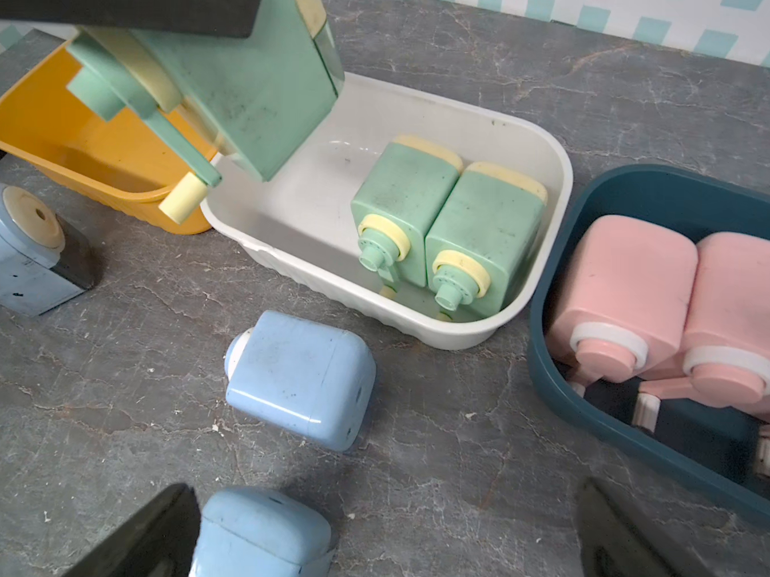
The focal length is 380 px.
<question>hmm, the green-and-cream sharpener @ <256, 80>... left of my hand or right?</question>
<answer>left</answer>
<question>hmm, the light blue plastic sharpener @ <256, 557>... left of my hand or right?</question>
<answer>left</answer>
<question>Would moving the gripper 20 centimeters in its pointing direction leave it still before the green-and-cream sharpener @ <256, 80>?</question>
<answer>nope</answer>
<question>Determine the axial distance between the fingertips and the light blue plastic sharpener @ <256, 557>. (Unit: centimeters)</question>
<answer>3.7 centimeters</answer>
